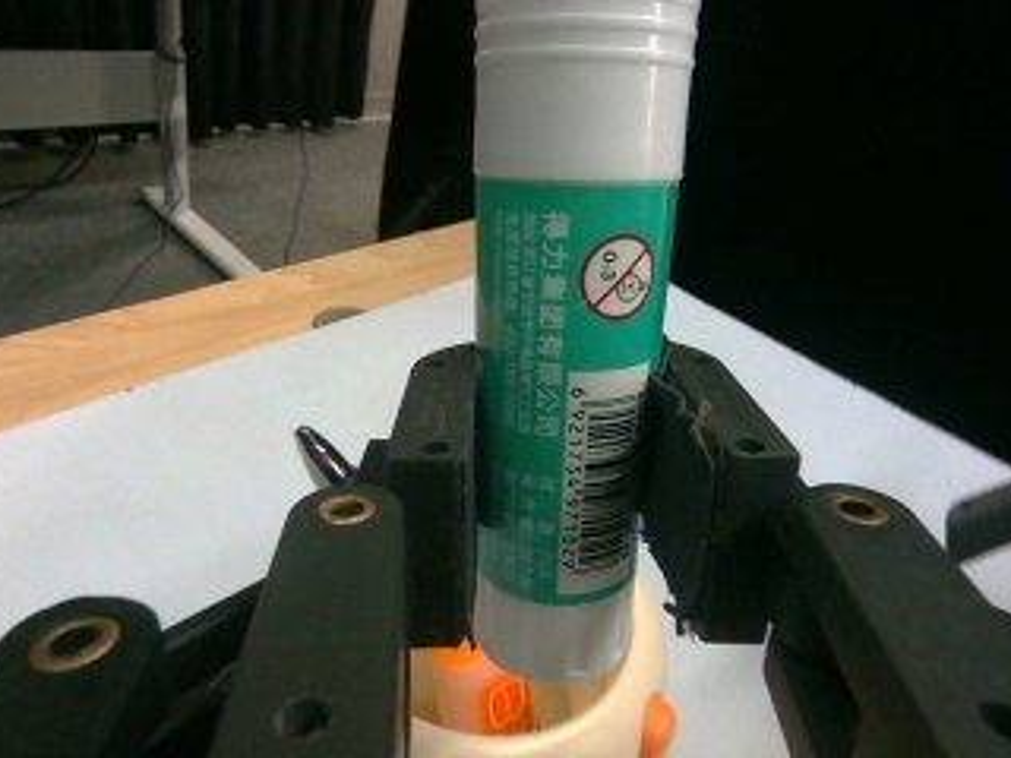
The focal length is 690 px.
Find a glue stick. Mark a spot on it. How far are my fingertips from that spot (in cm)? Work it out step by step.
Where the fingertips would meet: pixel (554, 425), depth ≈ 11.4 cm
Glue stick: pixel (582, 58), depth ≈ 7.7 cm
Forward = object depth - fingertip depth = 7.7 - 11.4 = -3.7 cm
Right of the fingertips ≈ 0.0 cm
Down from the fingertips ≈ -4.4 cm
Total distance = √(forward² + right² + down²) = √((-3.7)² + 0.0² + (-4.4)²) = 5.7 cm
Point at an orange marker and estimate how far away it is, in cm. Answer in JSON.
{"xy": [484, 696], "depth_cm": 17.4}
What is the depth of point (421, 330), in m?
0.434
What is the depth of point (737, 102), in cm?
79.9
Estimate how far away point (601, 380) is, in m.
0.089
